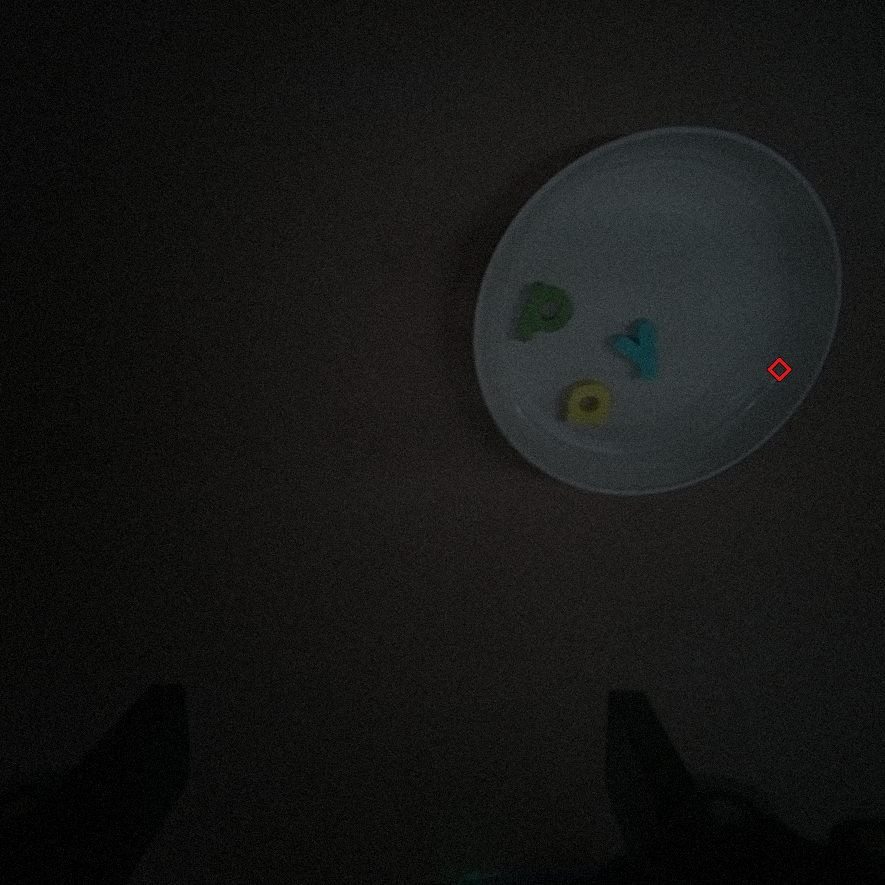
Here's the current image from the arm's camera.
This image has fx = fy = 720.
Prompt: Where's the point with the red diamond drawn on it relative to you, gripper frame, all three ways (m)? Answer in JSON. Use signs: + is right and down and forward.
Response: {"right_m": 0.200, "down_m": -0.074, "forward_m": 0.249}

